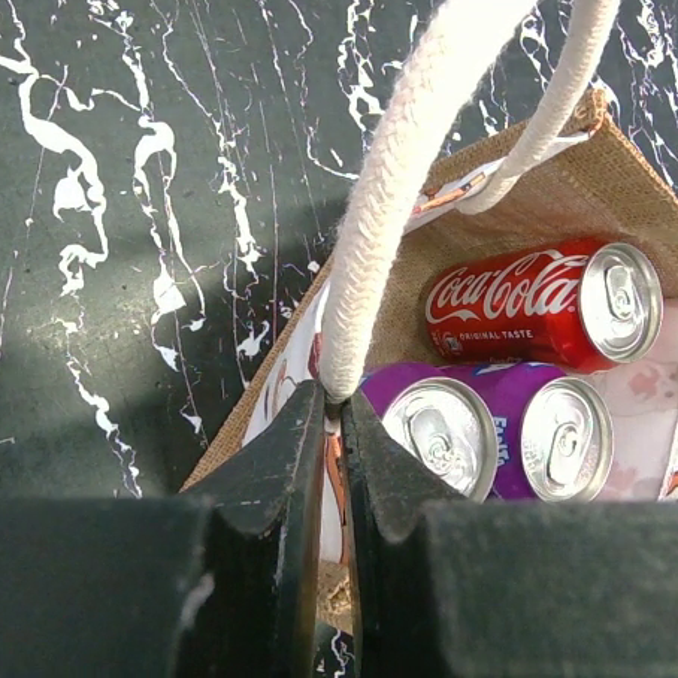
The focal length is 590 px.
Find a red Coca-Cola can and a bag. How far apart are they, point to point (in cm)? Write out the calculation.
Red Coca-Cola can: at (574, 303), depth ~ 24.6 cm
Bag: at (560, 176), depth ~ 23.1 cm
Gap in the image plane ~ 5.1 cm
Depth gap = 24.6 - 23.1 = 1.5 cm
Distance = sqrt(gap in the image plane**2 + depth gap**2) = sqrt(5.1**2 + 1.5**2) = 5.3 cm
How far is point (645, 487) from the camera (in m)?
0.250
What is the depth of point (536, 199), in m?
0.252
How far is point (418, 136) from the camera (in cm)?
8.3
